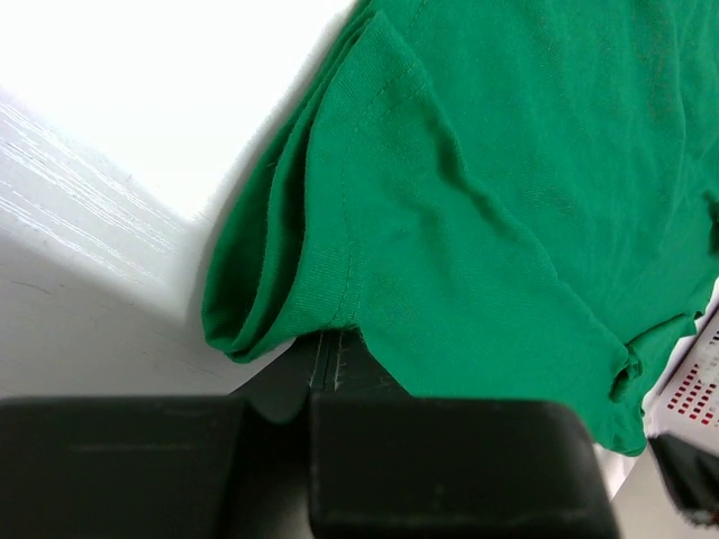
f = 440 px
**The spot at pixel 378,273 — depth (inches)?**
6.1 in, roughly.

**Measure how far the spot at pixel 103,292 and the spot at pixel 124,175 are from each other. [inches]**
Around 1.1 in, point to point.

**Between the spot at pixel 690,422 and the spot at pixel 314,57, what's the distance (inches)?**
Best guess: 28.0 in.

